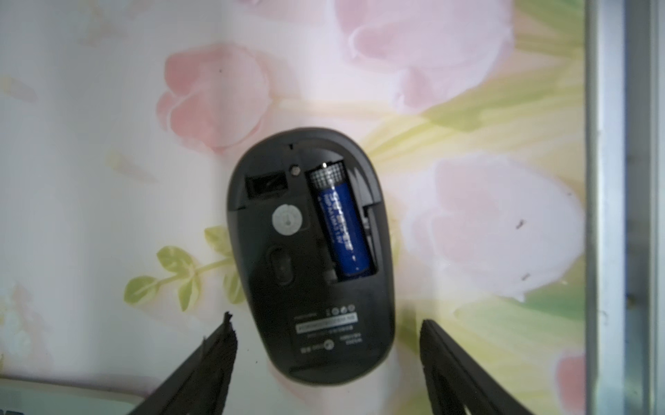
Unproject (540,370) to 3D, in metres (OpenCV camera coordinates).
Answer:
(0.087, 0.065, 0.096)

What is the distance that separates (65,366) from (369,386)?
18.9 centimetres

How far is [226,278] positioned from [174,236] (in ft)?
0.12

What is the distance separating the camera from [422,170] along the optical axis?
103 mm

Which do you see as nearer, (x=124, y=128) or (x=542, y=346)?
(x=542, y=346)

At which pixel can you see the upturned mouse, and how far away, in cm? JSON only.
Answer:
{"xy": [306, 251], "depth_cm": 8.3}

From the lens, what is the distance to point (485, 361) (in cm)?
10.0

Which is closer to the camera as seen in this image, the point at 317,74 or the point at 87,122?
the point at 317,74

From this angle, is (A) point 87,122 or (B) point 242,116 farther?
(A) point 87,122

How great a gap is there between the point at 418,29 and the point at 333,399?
0.541ft

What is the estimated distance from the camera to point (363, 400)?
0.11 metres

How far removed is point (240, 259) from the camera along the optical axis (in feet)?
0.28

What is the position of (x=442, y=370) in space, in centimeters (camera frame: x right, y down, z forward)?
(3.9, 5.4, 8.0)

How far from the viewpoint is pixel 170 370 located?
0.13m

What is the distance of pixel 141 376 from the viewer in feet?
0.44

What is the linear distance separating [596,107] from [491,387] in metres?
0.10

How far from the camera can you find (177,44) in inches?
4.90

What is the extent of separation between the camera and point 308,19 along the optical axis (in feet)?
0.36
